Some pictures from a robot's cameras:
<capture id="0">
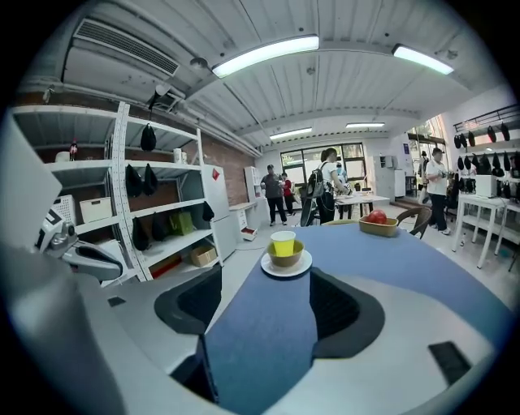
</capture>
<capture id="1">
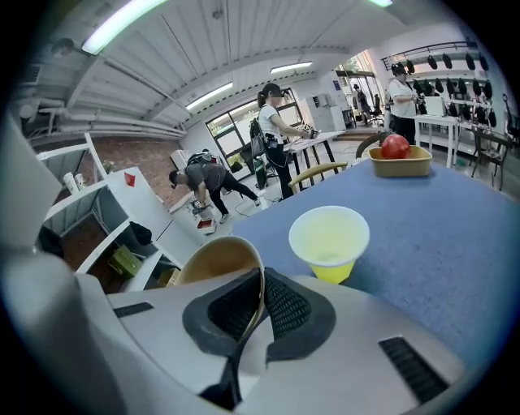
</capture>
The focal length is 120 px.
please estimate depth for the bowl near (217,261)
14 cm
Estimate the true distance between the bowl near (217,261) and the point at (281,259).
11 cm
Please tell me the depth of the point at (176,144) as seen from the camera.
331 cm
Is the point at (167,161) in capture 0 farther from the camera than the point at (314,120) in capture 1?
no
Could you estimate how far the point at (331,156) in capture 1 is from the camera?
133 cm
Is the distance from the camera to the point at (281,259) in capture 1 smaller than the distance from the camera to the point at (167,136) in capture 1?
yes
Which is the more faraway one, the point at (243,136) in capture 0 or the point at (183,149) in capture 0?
the point at (243,136) in capture 0
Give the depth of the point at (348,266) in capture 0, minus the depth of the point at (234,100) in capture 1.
-304 cm
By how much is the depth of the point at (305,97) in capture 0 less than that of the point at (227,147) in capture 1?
230 cm
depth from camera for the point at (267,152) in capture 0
489 cm
